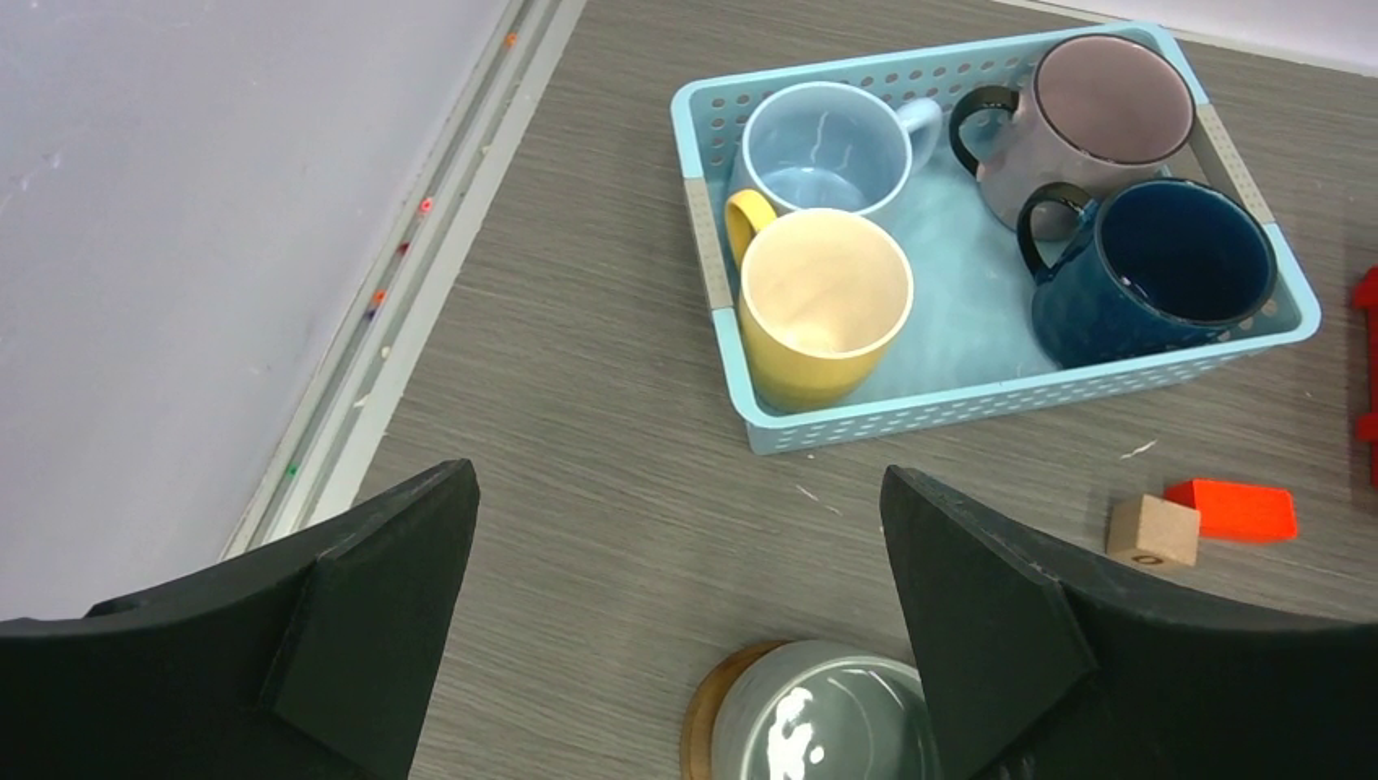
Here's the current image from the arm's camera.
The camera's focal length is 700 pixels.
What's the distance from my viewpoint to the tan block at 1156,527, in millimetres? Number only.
359

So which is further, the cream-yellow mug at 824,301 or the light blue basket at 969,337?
light blue basket

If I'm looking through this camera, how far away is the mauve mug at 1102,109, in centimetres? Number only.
38.6

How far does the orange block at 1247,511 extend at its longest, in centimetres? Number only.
5.5

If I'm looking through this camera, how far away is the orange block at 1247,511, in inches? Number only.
14.4

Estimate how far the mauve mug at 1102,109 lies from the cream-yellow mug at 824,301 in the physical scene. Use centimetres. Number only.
20.4

